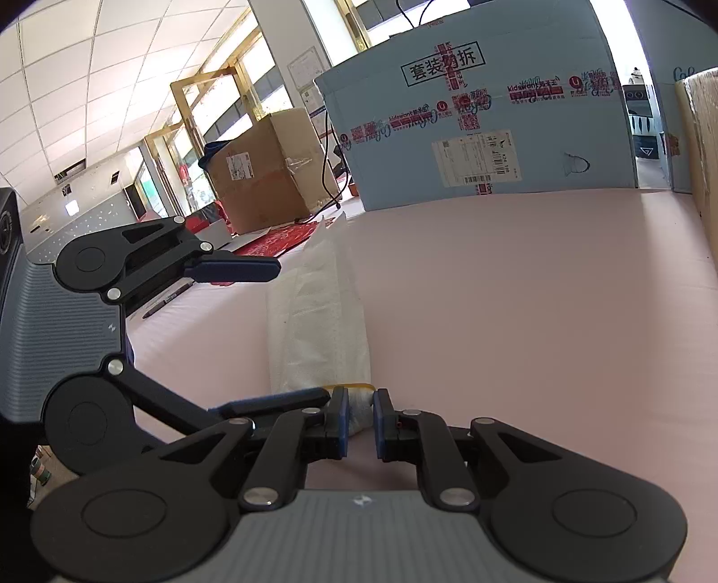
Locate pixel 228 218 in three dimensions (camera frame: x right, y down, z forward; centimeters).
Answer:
(-44.4, -34.0, 103.7)

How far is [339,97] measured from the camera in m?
0.494

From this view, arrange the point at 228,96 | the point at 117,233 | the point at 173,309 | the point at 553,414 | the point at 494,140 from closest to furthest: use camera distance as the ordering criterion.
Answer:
the point at 553,414
the point at 117,233
the point at 494,140
the point at 173,309
the point at 228,96

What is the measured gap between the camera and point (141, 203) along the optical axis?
16.894 feet

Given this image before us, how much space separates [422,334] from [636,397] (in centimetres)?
13.9

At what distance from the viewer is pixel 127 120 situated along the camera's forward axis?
9.782ft

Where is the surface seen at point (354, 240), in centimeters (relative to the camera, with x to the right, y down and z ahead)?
(-0.9, -11.2, 47.1)

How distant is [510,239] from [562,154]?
0.189 m

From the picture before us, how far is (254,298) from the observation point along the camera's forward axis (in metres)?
0.410

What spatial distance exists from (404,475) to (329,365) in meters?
0.070

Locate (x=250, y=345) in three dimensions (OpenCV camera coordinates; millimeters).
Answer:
(-102, 25, 299)

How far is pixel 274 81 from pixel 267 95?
0.201 metres

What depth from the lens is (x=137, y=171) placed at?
4691 mm

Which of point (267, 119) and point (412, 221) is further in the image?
point (267, 119)

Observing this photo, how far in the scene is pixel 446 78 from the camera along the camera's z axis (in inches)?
14.77

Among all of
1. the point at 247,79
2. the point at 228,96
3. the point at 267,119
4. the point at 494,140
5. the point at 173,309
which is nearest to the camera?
the point at 494,140

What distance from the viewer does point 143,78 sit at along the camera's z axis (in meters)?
2.288

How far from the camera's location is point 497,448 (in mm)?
72

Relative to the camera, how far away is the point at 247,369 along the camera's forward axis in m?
0.263

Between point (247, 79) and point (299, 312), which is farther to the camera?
point (247, 79)

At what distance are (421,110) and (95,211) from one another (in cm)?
671.1

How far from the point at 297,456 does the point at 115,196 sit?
23.110 feet

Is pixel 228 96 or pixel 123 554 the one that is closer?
pixel 123 554
